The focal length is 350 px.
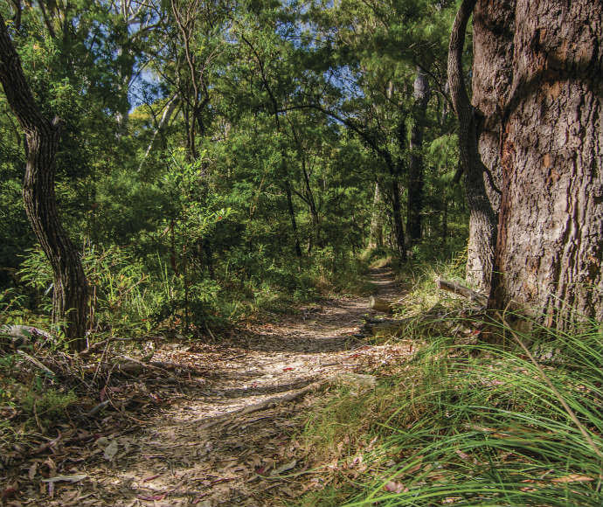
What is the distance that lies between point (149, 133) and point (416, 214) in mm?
11133

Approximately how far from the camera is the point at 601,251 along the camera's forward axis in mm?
2037

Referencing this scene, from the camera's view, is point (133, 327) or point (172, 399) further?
point (133, 327)

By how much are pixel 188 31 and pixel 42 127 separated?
581 cm

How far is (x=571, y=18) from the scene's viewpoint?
2.09 meters

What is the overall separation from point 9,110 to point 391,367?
8942 millimetres

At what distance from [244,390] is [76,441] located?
56.2 inches

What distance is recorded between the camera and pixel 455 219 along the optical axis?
17.5 metres

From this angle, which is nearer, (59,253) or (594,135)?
(594,135)

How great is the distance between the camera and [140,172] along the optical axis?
10.5m

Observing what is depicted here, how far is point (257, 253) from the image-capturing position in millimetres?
7270

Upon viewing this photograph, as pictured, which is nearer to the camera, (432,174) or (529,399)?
(529,399)

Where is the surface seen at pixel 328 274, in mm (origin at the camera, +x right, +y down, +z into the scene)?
(760, 610, 9836)

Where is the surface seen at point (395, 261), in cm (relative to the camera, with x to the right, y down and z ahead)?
(365, 32, 1341)

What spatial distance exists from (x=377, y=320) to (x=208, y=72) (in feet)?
27.2

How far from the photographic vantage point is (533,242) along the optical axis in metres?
2.24

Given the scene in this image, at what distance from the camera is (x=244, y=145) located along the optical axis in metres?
9.60

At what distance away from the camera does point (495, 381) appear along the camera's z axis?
6.23 feet

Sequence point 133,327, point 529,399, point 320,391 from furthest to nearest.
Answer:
point 133,327 > point 320,391 > point 529,399

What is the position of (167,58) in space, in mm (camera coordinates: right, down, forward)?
(-4736, -6895, 12180)

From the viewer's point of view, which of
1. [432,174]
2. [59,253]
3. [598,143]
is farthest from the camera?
[432,174]

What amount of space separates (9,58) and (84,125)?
509cm

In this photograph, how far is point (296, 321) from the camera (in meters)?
6.40
